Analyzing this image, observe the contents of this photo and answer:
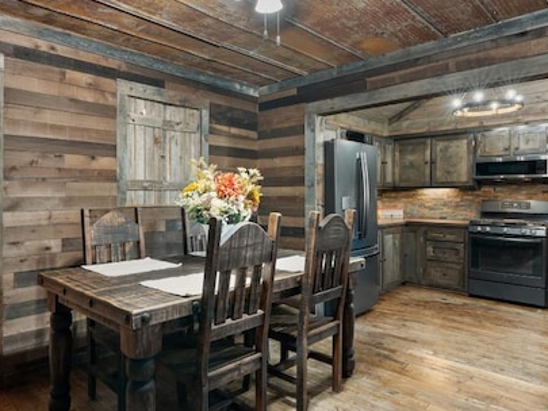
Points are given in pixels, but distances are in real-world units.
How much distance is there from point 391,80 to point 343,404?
2.56m

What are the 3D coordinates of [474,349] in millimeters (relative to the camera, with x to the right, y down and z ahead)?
(1649, 1205, 3768)

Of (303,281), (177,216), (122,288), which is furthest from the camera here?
(177,216)

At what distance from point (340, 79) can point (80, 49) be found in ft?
7.58

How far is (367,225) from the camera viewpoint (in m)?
4.55

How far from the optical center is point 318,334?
8.36 feet

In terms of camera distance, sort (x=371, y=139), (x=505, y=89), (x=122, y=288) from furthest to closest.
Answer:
1. (x=371, y=139)
2. (x=505, y=89)
3. (x=122, y=288)

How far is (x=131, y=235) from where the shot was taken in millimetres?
2795

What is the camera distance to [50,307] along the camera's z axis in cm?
215

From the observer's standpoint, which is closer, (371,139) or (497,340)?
(497,340)

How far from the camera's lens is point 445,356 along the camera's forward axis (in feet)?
11.7

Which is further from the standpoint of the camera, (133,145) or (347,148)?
(347,148)

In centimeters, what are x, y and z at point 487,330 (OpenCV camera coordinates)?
(201, 119, 431)

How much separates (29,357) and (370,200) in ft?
11.6

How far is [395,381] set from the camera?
304cm

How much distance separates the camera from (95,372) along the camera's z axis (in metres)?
2.26

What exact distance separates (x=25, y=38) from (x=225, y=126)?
2042 mm

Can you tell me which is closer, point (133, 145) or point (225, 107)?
point (133, 145)

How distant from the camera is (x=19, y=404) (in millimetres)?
2409

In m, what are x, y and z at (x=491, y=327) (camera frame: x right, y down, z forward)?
(2.09, 1.19, 4.40)

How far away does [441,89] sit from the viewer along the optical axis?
341 cm

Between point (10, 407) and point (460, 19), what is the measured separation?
387 cm

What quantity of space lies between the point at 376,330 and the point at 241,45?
2893mm
